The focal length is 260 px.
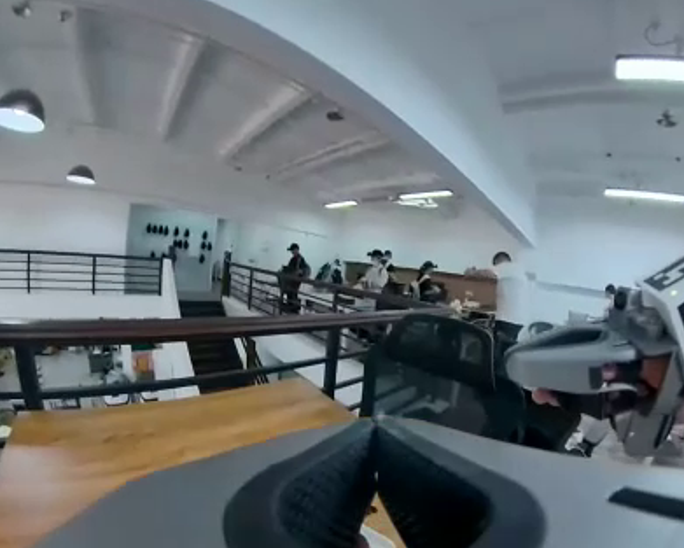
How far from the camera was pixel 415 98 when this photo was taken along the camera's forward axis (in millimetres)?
1602

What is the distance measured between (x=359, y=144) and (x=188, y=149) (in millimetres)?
3896

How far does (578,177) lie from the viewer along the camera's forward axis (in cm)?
363.6

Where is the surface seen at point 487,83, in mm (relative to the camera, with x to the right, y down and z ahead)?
(1599, -2260, 2428)

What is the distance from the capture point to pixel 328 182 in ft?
22.10

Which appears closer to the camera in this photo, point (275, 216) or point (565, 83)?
point (565, 83)

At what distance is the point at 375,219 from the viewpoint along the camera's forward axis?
283.45 inches

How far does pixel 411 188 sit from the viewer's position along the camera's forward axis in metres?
5.63

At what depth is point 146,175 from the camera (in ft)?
16.01

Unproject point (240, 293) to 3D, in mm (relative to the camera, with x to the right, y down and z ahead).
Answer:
(-2404, 433, 6112)

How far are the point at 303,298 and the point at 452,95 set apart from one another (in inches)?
143.17

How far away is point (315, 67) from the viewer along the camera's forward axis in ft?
3.72

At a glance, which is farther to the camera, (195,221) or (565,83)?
(195,221)

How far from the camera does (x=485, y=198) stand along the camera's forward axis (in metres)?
2.62

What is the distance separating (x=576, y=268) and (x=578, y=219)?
104.9 centimetres

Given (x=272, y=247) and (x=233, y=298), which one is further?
(x=272, y=247)

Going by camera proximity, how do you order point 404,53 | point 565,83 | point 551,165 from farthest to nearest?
1. point 551,165
2. point 565,83
3. point 404,53

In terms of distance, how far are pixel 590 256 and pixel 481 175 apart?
3901 mm

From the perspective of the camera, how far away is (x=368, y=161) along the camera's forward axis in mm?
5248

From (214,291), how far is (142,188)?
2942mm

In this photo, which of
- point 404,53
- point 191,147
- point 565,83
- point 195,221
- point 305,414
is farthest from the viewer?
point 195,221

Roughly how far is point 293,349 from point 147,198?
177.52 inches

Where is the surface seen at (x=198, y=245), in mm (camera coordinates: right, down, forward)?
(-3520, -714, 6186)
